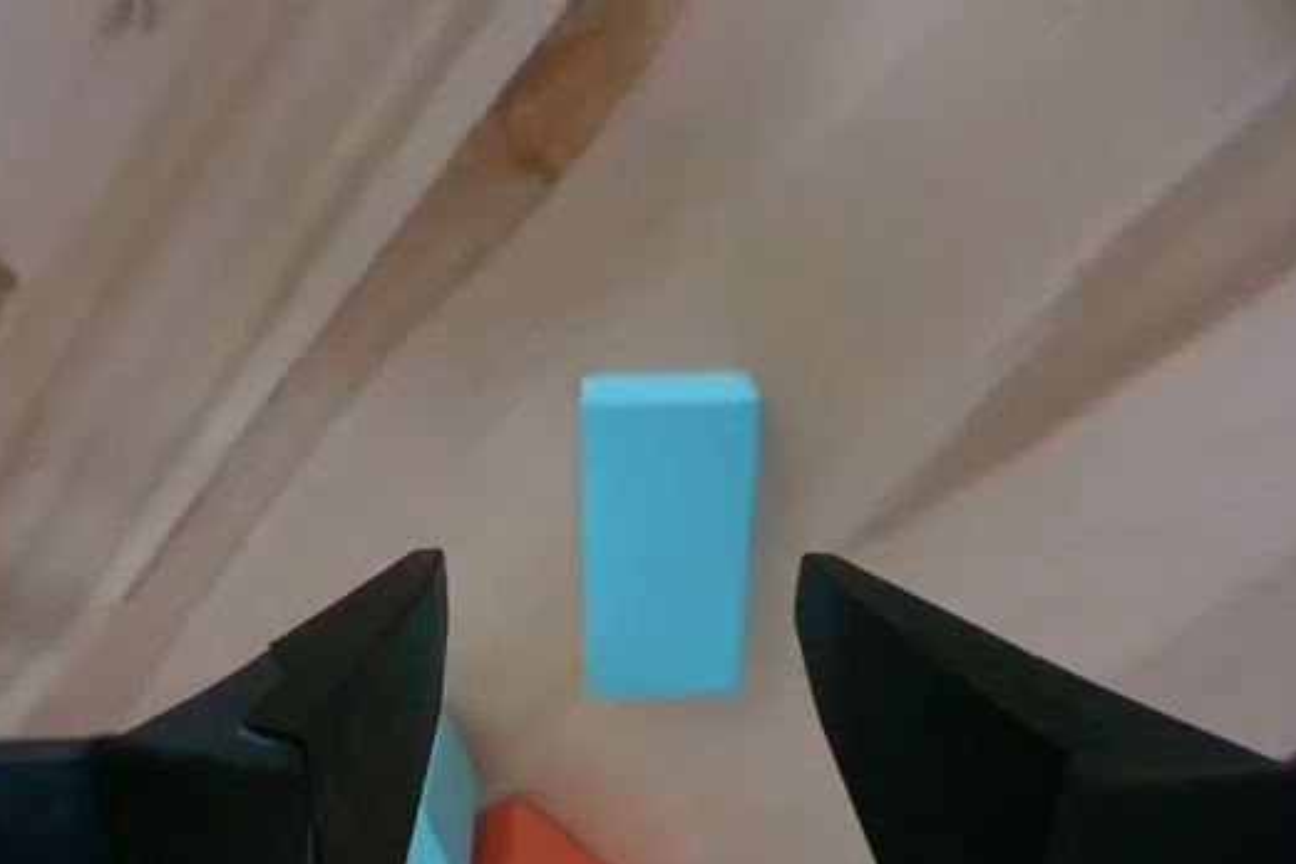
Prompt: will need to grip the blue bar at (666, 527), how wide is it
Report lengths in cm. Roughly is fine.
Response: about 3 cm

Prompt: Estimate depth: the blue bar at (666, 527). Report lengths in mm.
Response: about 144 mm

